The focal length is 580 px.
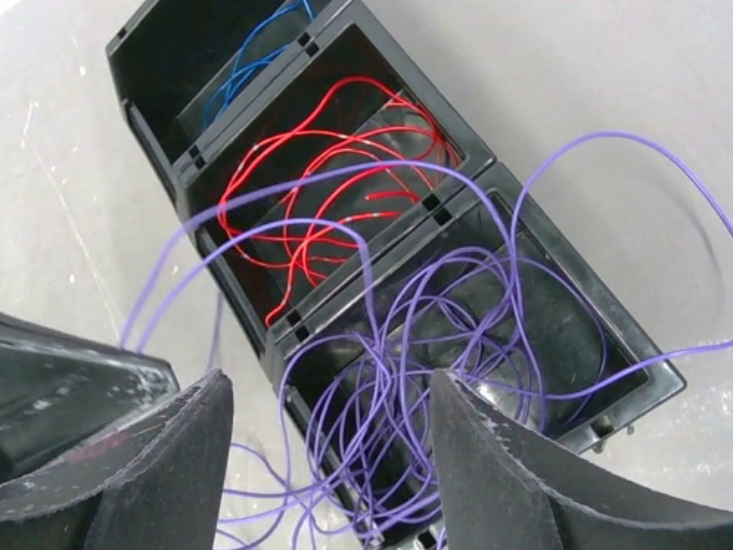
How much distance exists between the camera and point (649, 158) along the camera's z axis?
311mm

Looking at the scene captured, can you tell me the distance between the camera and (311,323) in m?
0.285

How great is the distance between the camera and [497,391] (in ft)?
1.043

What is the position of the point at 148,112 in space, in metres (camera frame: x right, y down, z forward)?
(-0.157, -0.116, 0.413)

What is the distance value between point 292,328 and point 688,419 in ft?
0.657

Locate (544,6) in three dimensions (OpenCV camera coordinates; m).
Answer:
(0.104, -0.157, 0.348)

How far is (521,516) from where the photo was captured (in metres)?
0.075

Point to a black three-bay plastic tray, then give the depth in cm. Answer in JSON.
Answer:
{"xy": [662, 379], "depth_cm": 22.1}

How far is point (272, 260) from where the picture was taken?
392 millimetres

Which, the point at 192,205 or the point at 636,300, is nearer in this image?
the point at 636,300

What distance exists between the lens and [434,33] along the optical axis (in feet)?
1.229

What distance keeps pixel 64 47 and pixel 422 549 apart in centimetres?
52.7

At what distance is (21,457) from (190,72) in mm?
297

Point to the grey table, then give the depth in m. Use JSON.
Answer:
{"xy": [612, 92], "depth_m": 0.324}

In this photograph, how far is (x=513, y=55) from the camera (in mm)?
351

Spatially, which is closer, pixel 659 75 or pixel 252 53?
pixel 659 75

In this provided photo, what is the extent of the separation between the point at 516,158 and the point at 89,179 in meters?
0.354

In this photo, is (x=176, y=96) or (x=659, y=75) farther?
(x=176, y=96)

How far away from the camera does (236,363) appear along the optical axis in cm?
39.6
